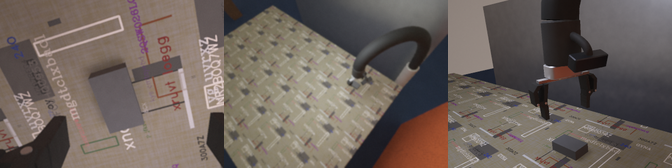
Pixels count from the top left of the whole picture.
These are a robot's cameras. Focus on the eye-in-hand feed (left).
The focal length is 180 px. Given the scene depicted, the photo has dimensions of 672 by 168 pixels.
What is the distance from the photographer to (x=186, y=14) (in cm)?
18.5

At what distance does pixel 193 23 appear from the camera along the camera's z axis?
188 mm

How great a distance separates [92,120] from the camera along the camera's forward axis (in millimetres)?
232

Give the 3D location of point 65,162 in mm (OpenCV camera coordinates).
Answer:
(-64, 107, 256)

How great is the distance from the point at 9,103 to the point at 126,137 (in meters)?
0.15

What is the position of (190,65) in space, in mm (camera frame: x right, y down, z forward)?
(88, -21, 204)

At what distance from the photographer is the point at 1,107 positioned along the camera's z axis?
22.9 cm

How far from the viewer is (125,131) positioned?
9.30 inches

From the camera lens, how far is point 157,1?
0.598 ft

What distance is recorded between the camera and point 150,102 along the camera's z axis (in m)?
0.22

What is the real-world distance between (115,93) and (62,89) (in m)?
0.07

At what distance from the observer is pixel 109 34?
0.20 meters
